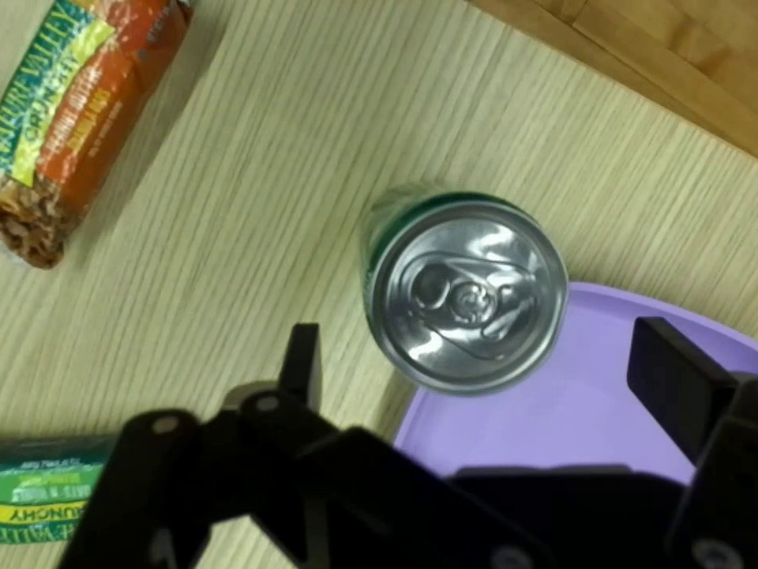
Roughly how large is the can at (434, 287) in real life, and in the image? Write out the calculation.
Physical size ≈ 5.4 cm
Edges: (363, 272), (563, 314)
Apparent size = √((563 − 363)² + (314 − 272)²) = 204 px
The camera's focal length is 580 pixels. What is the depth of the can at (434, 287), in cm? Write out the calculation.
Distance = focal length × physical size / apparent size = 580 × 5.4 / 204 = 15.4 cm
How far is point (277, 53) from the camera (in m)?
0.24
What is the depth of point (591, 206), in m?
0.26
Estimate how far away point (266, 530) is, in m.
0.12
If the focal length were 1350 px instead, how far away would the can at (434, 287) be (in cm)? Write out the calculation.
Distance = focal length × physical size / apparent size = 1350 × 5.4 / 204 = 35.7 cm
